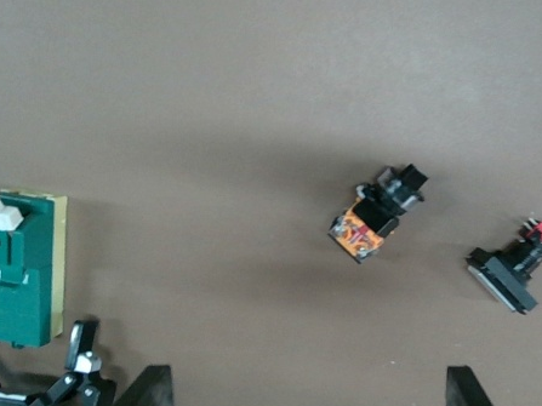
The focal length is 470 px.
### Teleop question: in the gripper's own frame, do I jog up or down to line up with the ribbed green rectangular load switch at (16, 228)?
Up.

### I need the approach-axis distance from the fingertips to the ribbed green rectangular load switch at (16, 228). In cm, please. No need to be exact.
About 18 centimeters.

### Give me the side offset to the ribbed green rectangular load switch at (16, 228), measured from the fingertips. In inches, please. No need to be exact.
9 inches to the left.

